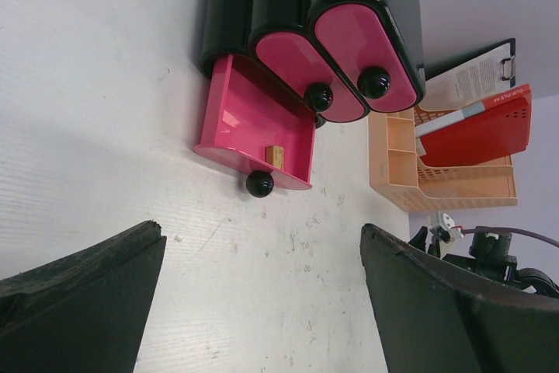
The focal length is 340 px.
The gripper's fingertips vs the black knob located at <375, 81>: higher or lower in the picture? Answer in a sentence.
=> In the picture, the gripper's fingertips appear lower than the black knob located at <375, 81>.
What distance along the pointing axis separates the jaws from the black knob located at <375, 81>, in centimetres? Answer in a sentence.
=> The approach-axis offset between the TCP and the black knob located at <375, 81> is 19 cm.
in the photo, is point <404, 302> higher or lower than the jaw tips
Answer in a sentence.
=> In the photo, point <404, 302> appears lower than the jaw tips.
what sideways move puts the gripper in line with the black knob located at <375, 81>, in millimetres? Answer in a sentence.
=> Measured left/right from the fingertips, the black knob located at <375, 81> sits 98 mm right.
